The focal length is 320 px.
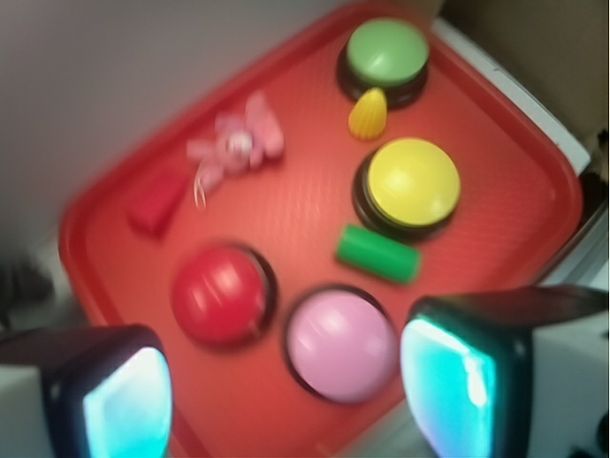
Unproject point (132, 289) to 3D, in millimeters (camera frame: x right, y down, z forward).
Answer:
(-140, 50, 276)

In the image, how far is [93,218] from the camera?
11.55 inches

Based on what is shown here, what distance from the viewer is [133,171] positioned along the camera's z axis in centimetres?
29.1

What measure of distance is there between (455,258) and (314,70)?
22.5 cm

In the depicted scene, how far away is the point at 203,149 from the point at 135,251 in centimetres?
11.2

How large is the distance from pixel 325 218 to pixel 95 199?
0.216 m

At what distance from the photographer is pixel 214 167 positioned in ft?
0.939

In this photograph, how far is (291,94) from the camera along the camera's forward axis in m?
0.307

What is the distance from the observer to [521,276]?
0.851 ft

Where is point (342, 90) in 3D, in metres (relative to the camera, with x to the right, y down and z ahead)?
(0.052, -0.141, 0.305)

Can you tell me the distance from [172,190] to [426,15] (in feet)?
1.033

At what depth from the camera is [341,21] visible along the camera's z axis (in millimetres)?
305

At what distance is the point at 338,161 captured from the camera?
0.953 ft

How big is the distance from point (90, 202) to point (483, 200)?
366mm

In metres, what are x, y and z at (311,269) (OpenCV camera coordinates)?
(0.018, 0.031, 0.270)

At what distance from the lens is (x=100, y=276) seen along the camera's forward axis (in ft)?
0.921

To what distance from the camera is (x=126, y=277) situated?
278 mm

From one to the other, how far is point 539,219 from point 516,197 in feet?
0.097
